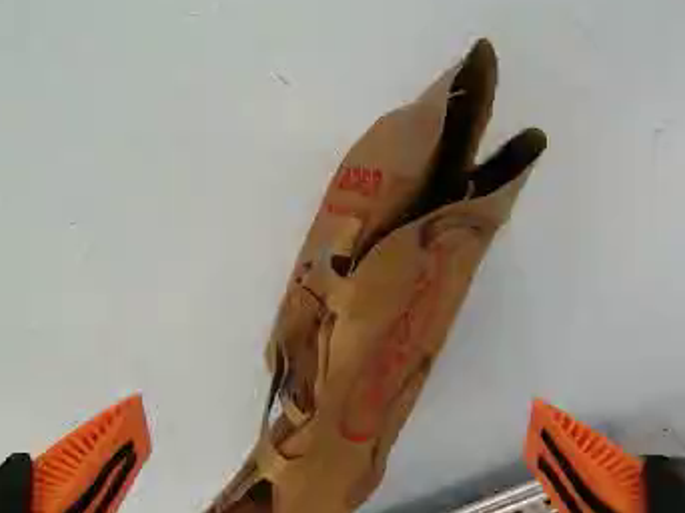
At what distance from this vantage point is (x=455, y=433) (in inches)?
24.00

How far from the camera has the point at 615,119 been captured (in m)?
0.561

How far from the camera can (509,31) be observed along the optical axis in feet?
1.798

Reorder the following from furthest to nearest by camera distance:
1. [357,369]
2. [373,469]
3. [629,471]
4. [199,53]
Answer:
[199,53]
[373,469]
[357,369]
[629,471]

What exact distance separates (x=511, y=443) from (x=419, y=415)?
0.428 feet

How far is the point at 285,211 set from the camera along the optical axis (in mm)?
569

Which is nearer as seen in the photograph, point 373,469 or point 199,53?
point 373,469

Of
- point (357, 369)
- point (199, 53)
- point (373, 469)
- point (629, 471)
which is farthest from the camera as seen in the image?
point (199, 53)

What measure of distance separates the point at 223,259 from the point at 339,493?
1.021 feet

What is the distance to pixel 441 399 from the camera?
0.604 m

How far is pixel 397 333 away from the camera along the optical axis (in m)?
0.412

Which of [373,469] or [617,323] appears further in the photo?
[617,323]

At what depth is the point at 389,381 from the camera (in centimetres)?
46.1

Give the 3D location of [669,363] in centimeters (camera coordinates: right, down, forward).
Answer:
(41.6, 13.7, 60.0)

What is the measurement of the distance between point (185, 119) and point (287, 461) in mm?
417

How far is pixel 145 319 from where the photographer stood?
58.4cm

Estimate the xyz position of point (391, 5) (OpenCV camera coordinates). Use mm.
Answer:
(51, -265, 543)

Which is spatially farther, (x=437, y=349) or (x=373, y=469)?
(x=437, y=349)

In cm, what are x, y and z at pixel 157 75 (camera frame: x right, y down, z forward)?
(-20.5, -19.7, 54.8)

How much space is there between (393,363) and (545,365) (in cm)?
25.4

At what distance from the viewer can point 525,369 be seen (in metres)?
0.599

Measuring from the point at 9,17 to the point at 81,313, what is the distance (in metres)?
0.333

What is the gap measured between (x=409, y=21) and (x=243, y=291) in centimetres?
35.3
